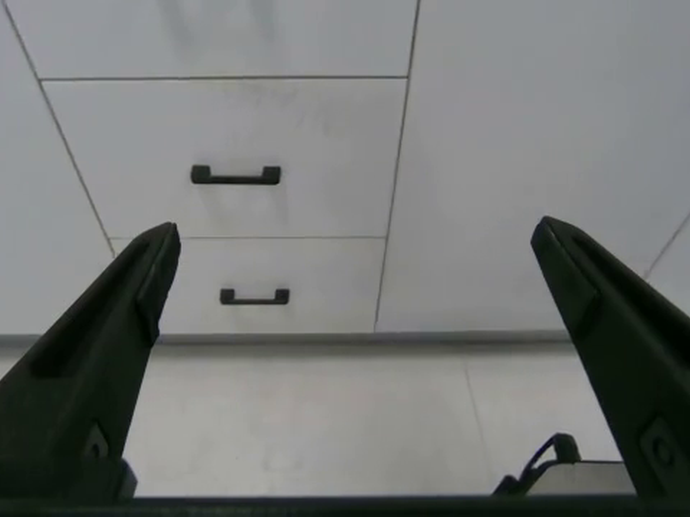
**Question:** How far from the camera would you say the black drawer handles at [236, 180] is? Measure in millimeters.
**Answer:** approx. 528 mm

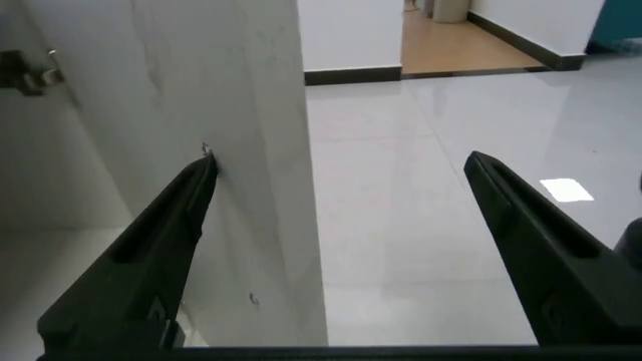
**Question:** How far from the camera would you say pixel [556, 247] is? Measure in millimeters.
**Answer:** approx. 77 mm

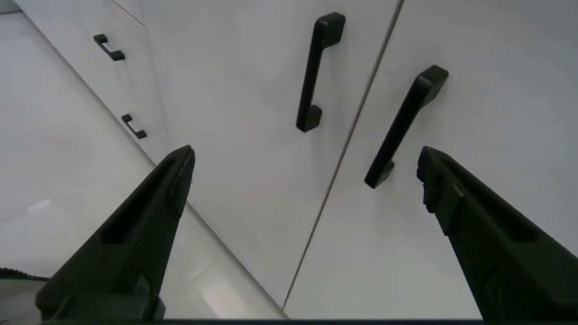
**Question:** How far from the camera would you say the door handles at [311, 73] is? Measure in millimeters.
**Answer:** approx. 223 mm

